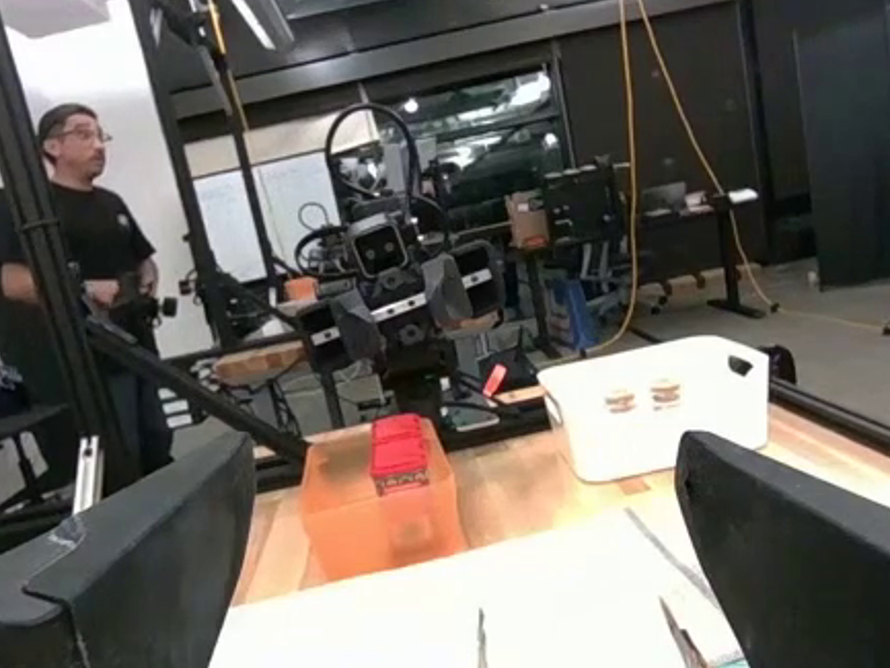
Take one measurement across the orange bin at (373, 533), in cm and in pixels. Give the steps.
Physical size: about 12.0 cm
Edges: (303, 514), (452, 484)
Size in pixels = sqrt((452 - 303)^2 + (514 - 484)^2) = 152 px
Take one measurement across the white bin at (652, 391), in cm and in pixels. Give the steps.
Physical size: about 19.3 cm
Edges: (554, 430), (767, 384)
Size in pixels = sqrt((767 - 554)^2 + (430 - 384)^2) = 218 px
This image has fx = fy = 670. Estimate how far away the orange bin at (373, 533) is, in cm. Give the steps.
Depth = focal length * physical size / size in pixels = 670 * 12.0 / 152 = 52.9 cm
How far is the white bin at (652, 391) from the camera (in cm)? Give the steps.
Depth = focal length * physical size / size in pixels = 670 * 19.3 / 218 = 59.3 cm
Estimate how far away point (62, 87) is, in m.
3.377
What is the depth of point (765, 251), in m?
4.501
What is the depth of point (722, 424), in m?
0.601
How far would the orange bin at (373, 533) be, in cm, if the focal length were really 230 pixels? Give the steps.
Depth = focal length * physical size / size in pixels = 230 * 12.0 / 152 = 18.2 cm
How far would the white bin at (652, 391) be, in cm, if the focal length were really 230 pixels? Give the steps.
Depth = focal length * physical size / size in pixels = 230 * 19.3 / 218 = 20.4 cm
